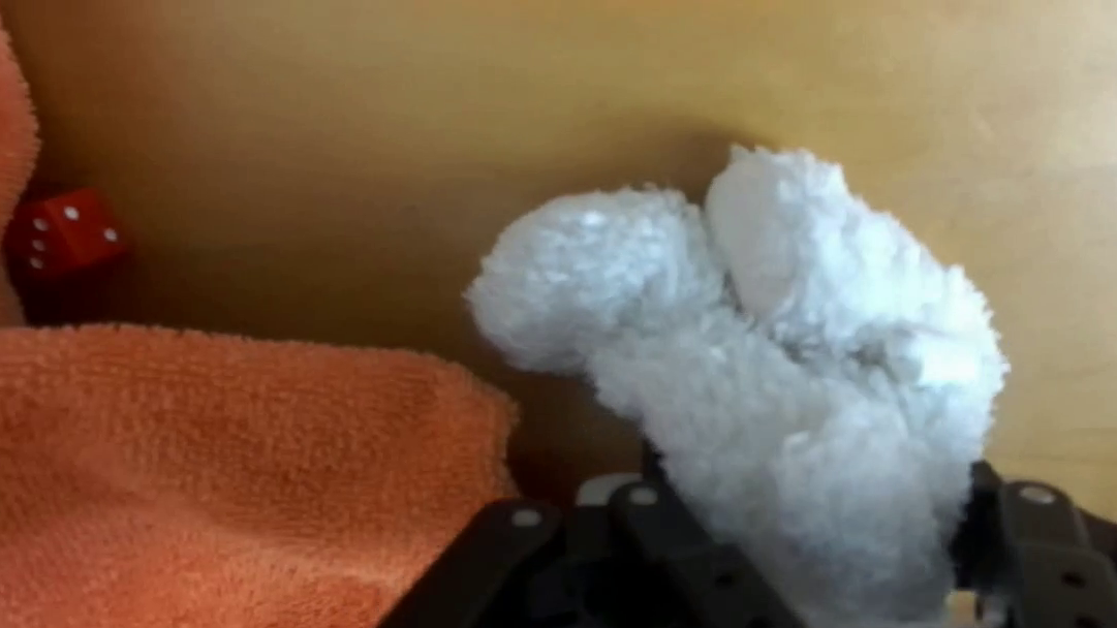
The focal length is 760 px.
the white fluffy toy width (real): 6.3 cm
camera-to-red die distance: 16.9 cm
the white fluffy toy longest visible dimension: 8.9 cm
